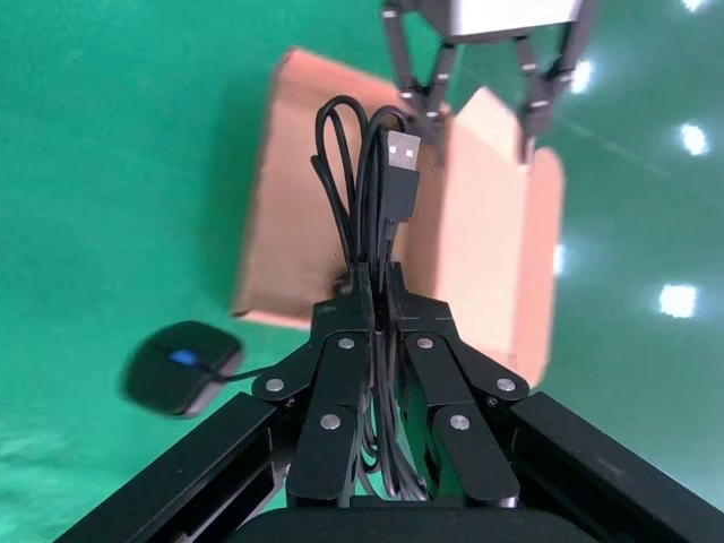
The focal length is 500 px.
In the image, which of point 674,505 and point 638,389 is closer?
point 674,505

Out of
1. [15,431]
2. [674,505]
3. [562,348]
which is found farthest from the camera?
[562,348]

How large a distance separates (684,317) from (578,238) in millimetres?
260

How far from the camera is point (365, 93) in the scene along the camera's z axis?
18.25 inches

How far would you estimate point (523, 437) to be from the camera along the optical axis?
0.310 ft

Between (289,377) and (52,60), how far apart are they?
0.404 meters

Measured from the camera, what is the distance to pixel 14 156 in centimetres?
36.4

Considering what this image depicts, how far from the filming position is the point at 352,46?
51.2 cm

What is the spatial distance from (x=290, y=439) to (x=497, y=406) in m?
0.043

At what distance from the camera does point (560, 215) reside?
0.646 meters

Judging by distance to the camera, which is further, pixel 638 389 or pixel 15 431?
pixel 638 389

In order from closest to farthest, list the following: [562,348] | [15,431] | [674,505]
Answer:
[674,505]
[15,431]
[562,348]

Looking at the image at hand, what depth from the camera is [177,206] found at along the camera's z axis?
420mm

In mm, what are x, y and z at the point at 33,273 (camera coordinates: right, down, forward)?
(-251, 1, 366)

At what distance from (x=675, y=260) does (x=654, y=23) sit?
0.367 metres

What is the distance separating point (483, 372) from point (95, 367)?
1.207ft

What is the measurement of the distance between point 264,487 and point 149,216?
36.4 cm

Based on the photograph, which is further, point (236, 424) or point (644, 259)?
point (644, 259)

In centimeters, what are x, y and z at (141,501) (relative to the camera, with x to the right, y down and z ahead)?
(-3.3, 3.4, 7.2)

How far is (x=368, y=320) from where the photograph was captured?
129 millimetres

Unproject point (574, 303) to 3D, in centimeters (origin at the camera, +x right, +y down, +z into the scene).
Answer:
(27.6, 4.2, 64.9)

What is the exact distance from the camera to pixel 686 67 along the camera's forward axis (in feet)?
2.637

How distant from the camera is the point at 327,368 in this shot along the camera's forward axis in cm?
10.7
